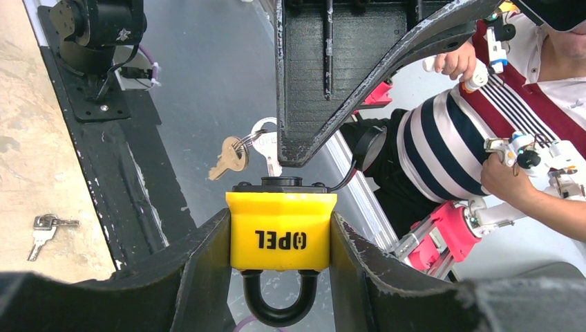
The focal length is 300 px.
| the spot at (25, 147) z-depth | 354 mm |
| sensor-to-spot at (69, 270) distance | 329 mm |
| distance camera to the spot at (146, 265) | 81 mm |
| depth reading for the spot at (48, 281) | 37 mm |
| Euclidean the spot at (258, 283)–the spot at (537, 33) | 869 mm |
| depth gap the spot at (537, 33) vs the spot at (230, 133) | 117 mm |
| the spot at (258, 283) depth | 126 mm |
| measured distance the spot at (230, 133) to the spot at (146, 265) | 495 mm |
